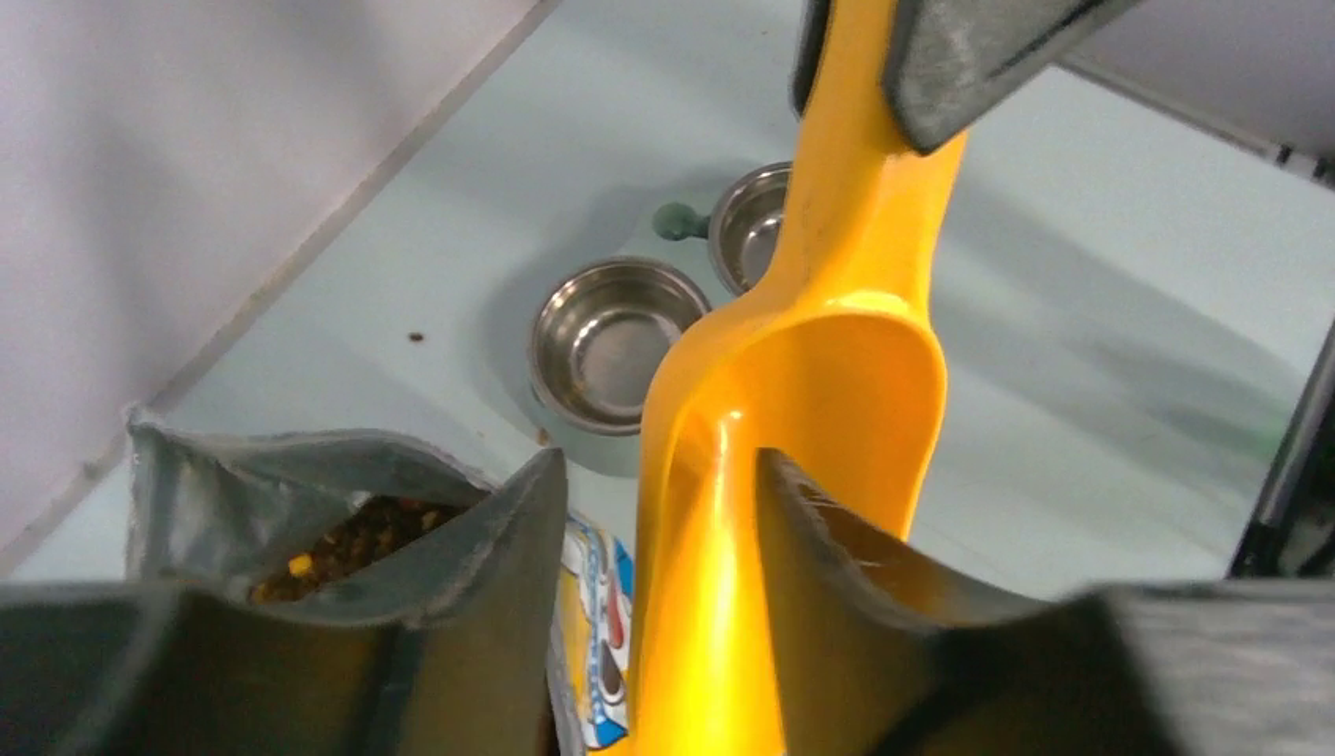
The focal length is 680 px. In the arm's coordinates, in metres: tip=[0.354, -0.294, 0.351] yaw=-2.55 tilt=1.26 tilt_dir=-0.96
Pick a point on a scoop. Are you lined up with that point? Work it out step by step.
Scoop: at (803, 374)
Where the gripper would land if it went straight down: (661, 460)
Offset right in the picture ≈ 0.032 m
Offset up in the picture ≈ 0.017 m
Picture right, in the arm's axes = (cos(yaw), sin(yaw)) = (cos(-2.55), sin(-2.55)) = (-0.830, -0.558)
Picture up, in the arm's axes = (-sin(yaw), cos(yaw)) = (0.558, -0.830)
Move = offset right × picture right + offset up × picture up = 0.032 × (-0.830, -0.558) + 0.017 × (0.558, -0.830) = (-0.017, -0.032) m
Target = tip + move = (0.354, -0.294) + (-0.017, -0.032) = (0.337, -0.326) m
Length of the move = √((-0.017)² + (-0.032)²) = 0.036 m
Lined up (within 0.02 m)? 0.036 ≥ 0.02, so no
